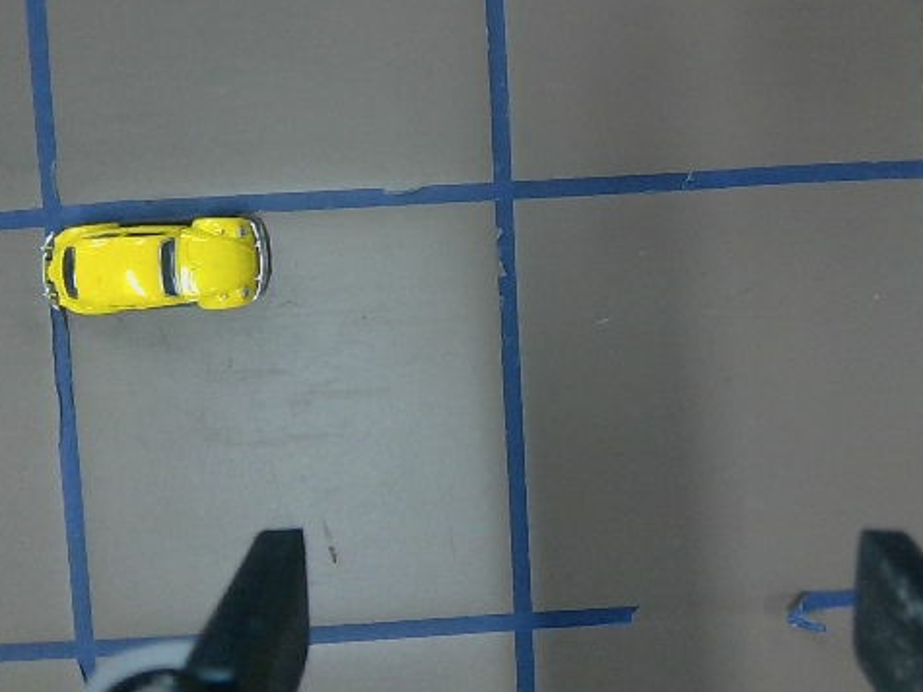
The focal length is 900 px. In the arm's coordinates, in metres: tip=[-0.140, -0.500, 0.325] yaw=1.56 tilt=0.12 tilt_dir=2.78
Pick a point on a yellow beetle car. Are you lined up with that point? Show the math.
Yellow beetle car: pixel (208, 263)
Where the gripper would land: (508, 331)
Gap right in the picture ~ -0.152 m
Gap up in the picture ~ 0.041 m
Picture right, in the arm's axes = (cos(yaw), sin(yaw)) = (cos(1.56), sin(1.56)) = (0.011, 1.000)
Picture up, in the arm's axes = (-sin(yaw), cos(yaw)) = (-1.000, 0.011)
Move = gap right * picture right + gap up * picture up = -0.152 * (0.011, 1.000) + 0.041 * (-1.000, 0.011) = (-0.043, -0.152) m
New position = tip + move = (-0.140, -0.500) + (-0.043, -0.152) = (-0.183, -0.652) m
Distance to move = sqrt((-0.043)**2 + (-0.152)**2) = 0.158 m
Lined up (within 0.02 m)? 0.158 >= 0.02, so no
